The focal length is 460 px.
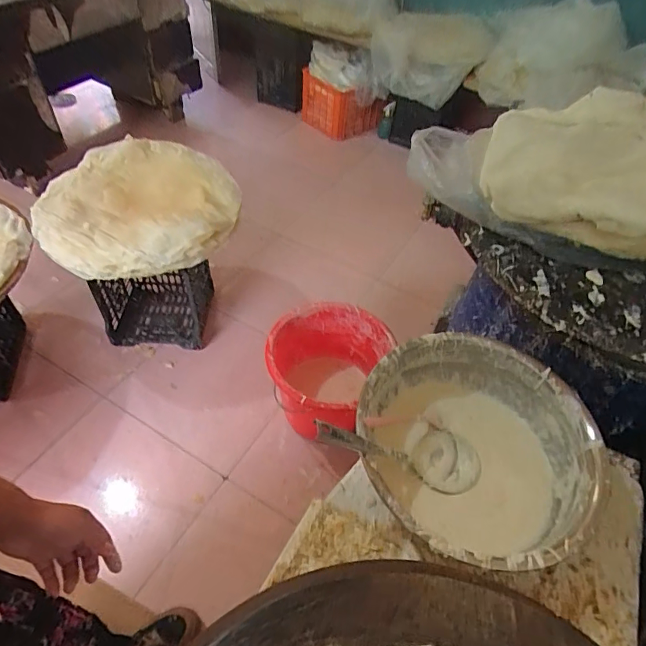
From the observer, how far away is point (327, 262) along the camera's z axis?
198.4cm

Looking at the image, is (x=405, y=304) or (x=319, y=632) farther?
(x=405, y=304)

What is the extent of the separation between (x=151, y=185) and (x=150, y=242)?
24.6 cm

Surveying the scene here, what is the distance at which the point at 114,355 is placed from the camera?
157.4cm

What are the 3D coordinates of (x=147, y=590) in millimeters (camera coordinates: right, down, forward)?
(-441, 671, 1154)

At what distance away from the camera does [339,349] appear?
1.482 metres

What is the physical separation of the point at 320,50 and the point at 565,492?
2.339 m

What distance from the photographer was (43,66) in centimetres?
231.3

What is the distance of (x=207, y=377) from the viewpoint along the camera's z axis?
61.52 inches

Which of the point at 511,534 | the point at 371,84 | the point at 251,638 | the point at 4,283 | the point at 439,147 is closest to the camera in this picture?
the point at 251,638

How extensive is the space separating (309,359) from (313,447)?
274mm

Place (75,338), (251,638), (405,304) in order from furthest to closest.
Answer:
(405,304)
(75,338)
(251,638)

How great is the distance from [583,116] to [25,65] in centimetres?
187.3

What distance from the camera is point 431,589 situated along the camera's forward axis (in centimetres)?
43.3

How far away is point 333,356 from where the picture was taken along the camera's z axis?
149.3cm

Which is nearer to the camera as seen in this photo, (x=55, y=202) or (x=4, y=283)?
(x=4, y=283)

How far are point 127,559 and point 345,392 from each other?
76.2cm

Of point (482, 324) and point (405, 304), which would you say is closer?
point (482, 324)

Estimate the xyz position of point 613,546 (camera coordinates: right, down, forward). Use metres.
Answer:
(0.441, 0.339, 0.698)

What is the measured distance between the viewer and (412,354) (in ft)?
2.753

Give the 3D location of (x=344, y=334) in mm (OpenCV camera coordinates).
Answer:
(69, 36, 1455)

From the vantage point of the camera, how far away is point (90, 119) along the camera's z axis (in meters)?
2.443

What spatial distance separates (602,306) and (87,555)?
2.796ft
